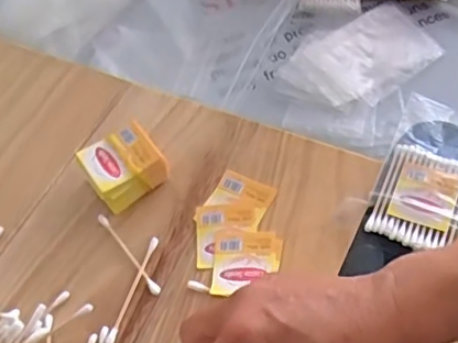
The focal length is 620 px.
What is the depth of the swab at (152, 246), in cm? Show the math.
Opposite edges: (99, 214), (158, 295)
Physical size ≈ 6.4 cm
Size in pixels = √((158 − 99)² + (295 − 214)²) = 100 px
Distance from the camera = focal length × physical size / size in pixels = 620 × 6.4 / 100 = 39.7 cm
